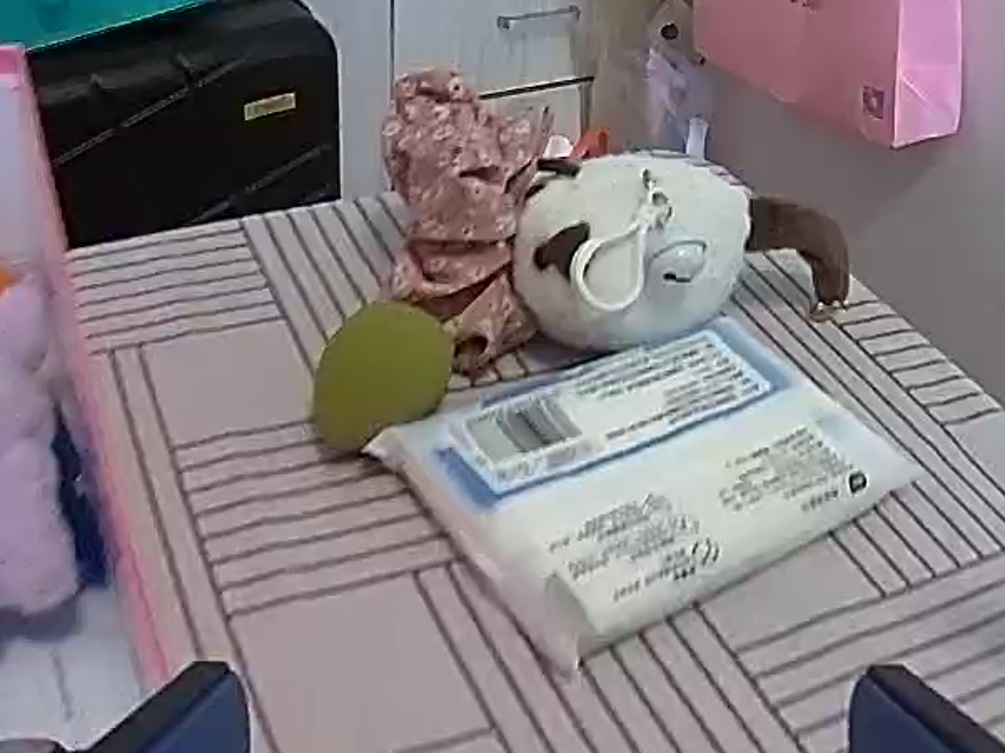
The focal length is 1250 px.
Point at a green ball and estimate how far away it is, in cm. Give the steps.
Location: (384, 371)
Endpoints: (312, 404), (449, 332)
Apparent size = √((449 − 312)² + (404 − 332)²) = 155 px
True size ≈ 5.0 cm
Distance = focal length × true size / apparent size = 1250 × 5.0 / 155 = 40.3 cm
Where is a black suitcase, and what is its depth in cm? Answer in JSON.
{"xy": [199, 116], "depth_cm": 97.6}
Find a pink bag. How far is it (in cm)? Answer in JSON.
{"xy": [830, 2], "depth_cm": 103.8}
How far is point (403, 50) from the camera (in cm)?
129.7
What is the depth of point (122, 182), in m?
0.969
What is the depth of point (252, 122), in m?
1.005
